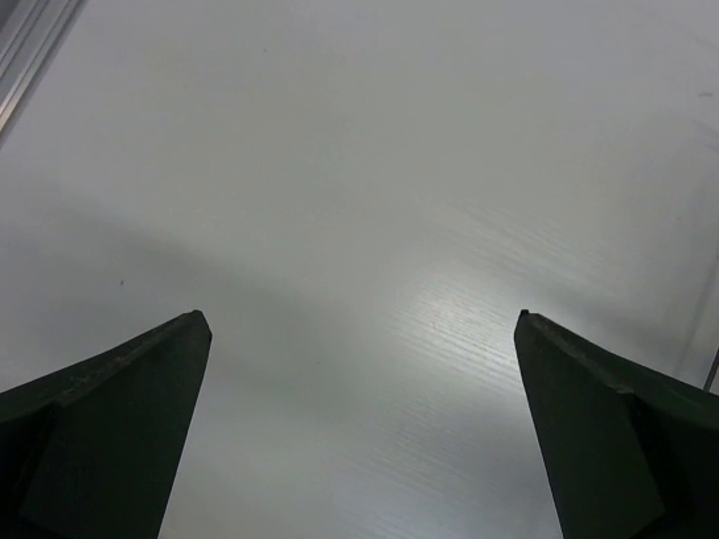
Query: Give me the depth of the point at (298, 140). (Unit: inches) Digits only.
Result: 13.5
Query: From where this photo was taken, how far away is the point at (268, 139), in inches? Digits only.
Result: 13.4
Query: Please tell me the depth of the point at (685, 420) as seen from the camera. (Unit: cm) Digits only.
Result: 6.9
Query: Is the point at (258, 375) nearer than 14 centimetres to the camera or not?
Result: No.
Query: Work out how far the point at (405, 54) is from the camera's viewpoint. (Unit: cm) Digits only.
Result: 35.2
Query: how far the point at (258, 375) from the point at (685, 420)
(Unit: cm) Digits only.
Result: 28.3
